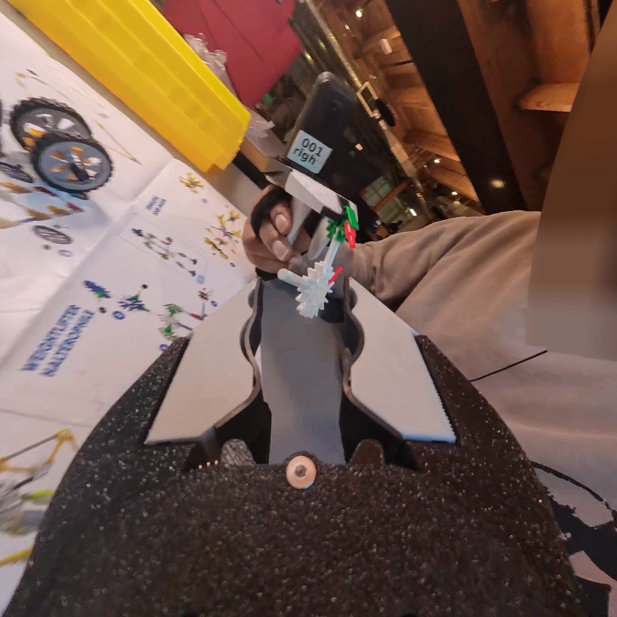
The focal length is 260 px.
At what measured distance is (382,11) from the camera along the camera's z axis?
164.00 inches

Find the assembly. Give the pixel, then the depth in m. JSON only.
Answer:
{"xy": [328, 257], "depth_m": 0.170}

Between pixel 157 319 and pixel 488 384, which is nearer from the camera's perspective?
pixel 157 319

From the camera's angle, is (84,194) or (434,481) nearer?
(434,481)

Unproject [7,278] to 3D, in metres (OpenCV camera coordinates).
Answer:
(-0.151, -0.015, 0.130)

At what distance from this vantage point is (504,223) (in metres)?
0.332

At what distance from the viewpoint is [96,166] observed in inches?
7.57

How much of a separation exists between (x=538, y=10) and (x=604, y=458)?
4.696 m

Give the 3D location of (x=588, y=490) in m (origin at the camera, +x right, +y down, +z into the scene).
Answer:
(0.191, 0.124, 0.177)

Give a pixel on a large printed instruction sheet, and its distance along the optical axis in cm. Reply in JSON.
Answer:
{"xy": [100, 267], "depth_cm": 17.4}

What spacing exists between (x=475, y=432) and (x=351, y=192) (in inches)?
50.80

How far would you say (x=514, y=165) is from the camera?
12.618 ft

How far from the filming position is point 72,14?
30.3cm

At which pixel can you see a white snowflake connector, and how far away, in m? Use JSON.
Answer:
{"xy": [314, 292], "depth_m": 0.161}

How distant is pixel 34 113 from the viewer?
17.0 centimetres

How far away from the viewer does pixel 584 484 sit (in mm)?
178

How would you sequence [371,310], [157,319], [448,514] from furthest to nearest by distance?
[157,319] → [371,310] → [448,514]

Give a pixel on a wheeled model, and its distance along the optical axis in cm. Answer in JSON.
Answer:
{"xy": [70, 163], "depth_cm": 17.9}

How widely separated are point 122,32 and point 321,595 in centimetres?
52.1

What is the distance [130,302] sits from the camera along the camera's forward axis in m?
0.174
